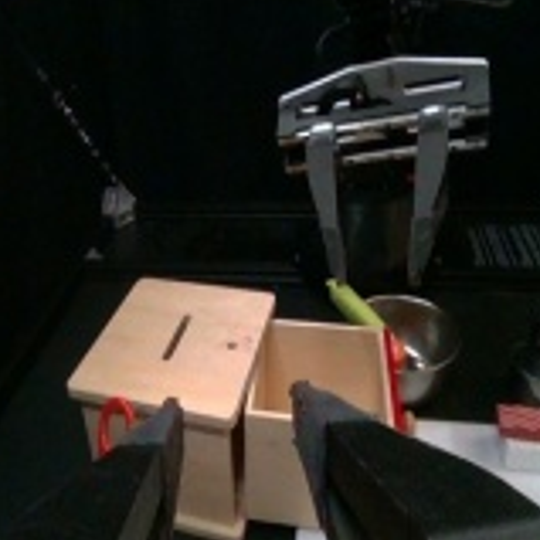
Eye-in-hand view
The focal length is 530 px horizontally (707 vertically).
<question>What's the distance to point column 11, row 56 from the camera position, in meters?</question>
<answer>0.616 meters</answer>
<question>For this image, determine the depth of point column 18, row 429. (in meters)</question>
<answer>0.519 meters</answer>
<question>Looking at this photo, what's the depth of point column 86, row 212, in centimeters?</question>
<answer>77.8 centimeters</answer>
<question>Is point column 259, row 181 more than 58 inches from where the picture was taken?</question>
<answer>no</answer>
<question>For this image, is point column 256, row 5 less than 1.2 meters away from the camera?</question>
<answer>yes</answer>
